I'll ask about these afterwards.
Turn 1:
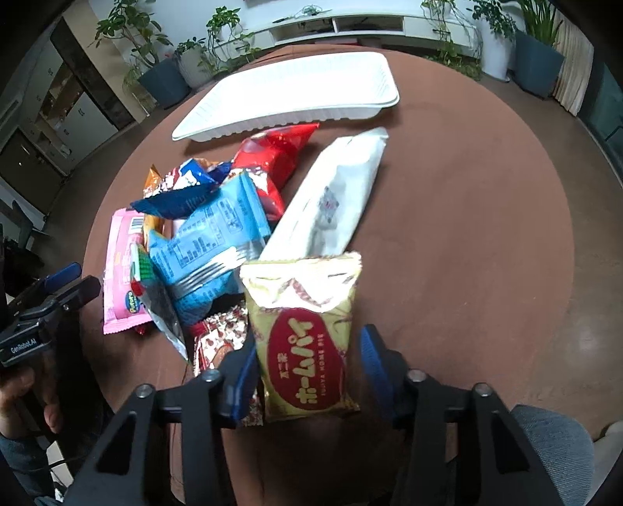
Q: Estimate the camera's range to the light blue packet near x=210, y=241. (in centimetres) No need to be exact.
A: I'd estimate 13cm.
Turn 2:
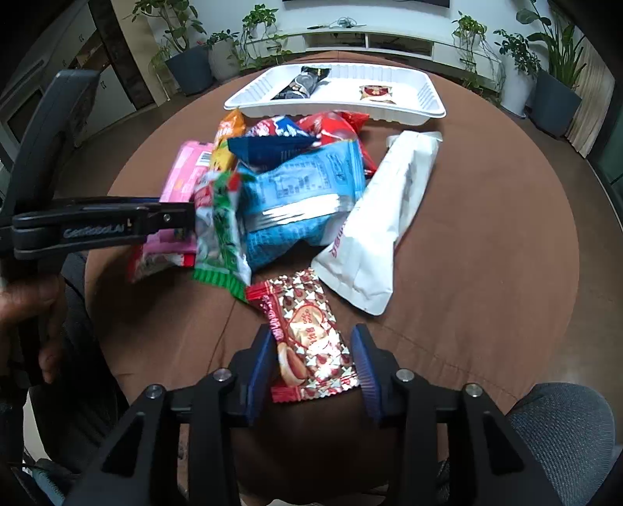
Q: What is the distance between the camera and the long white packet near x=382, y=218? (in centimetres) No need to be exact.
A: That's 11cm.
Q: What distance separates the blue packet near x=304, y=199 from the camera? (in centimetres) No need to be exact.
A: Depth: 12cm.
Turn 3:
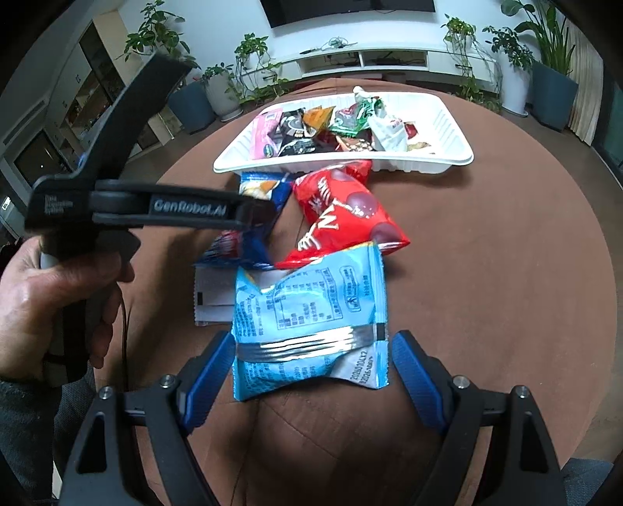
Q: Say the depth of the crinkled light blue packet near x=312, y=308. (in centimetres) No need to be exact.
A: About 12cm.
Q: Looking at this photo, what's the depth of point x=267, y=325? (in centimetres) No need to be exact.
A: 12cm from the camera.
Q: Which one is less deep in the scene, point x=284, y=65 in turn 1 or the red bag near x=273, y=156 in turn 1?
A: The red bag near x=273, y=156 in turn 1 is nearer the lens.
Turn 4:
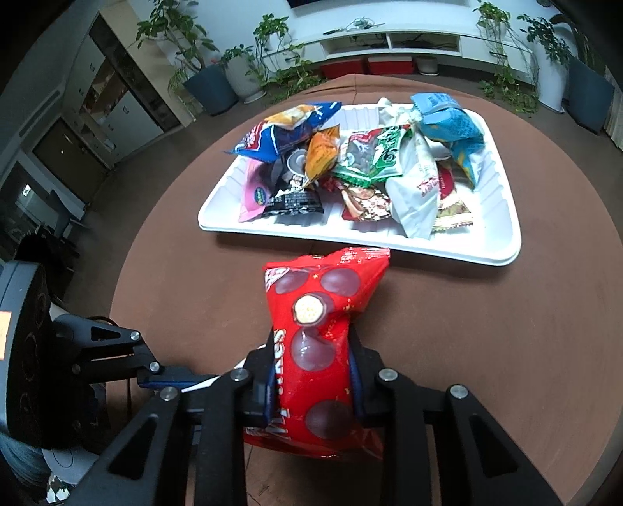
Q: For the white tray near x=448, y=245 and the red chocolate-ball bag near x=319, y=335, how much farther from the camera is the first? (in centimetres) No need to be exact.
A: It's 5cm deeper.
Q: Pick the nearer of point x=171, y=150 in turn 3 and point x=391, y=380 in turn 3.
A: Point x=391, y=380 in turn 3, I think.
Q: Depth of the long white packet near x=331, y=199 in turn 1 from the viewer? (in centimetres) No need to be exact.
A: Its depth is about 14cm.
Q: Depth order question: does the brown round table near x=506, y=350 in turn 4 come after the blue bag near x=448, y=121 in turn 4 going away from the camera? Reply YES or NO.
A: NO
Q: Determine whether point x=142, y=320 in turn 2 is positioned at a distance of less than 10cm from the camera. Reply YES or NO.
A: NO
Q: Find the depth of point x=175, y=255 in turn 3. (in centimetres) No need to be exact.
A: That's 24cm.
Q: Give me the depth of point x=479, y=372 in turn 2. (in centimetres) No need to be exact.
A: 11cm or so.
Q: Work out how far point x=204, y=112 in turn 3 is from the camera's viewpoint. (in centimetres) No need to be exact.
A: Roughly 181cm.
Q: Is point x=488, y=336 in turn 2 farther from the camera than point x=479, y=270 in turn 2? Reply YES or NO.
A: NO
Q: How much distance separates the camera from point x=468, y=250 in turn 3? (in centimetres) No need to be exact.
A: Maybe 16cm.
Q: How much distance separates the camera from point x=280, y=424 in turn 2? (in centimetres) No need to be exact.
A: Its depth is about 11cm.
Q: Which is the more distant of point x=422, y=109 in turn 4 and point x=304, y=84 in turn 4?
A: Point x=304, y=84 in turn 4 is further.
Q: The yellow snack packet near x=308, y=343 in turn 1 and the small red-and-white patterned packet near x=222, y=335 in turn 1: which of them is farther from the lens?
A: It would be the small red-and-white patterned packet.
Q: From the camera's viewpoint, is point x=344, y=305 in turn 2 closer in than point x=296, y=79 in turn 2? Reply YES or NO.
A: YES
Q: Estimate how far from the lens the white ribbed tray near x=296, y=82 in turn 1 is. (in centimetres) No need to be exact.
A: Depth: 28cm.
